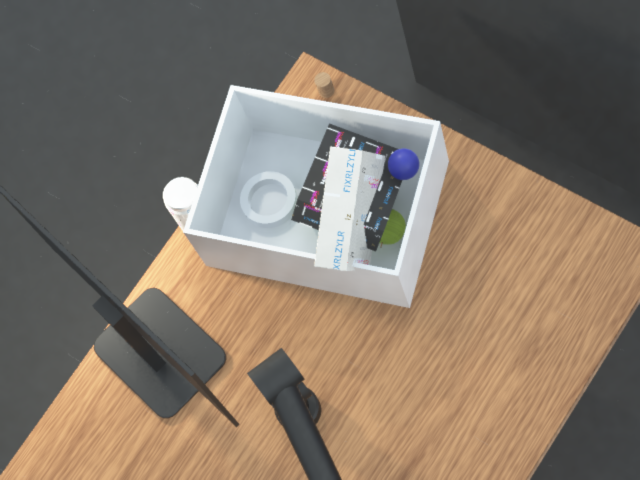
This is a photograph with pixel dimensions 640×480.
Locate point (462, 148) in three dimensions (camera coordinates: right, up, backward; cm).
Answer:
(27.0, 17.3, -281.1)

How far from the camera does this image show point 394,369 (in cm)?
267.3

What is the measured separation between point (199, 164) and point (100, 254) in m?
0.324

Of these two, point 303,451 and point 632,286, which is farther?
point 632,286

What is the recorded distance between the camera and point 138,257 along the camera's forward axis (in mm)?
3557

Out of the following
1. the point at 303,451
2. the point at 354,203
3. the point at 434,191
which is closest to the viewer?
the point at 303,451

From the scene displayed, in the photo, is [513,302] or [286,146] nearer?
[513,302]

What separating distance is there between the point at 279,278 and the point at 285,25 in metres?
1.141

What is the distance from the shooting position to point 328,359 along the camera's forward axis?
270.2cm

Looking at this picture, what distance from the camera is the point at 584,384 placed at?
2.603m

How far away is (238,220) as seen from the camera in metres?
2.834

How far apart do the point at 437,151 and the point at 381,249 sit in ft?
0.713

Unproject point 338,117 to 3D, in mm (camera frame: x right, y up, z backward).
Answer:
(34, 226, -2735)

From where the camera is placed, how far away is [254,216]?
2.804m

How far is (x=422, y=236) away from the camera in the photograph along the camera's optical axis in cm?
269.8

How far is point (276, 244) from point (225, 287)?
126 millimetres

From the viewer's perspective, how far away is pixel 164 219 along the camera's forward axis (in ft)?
11.752
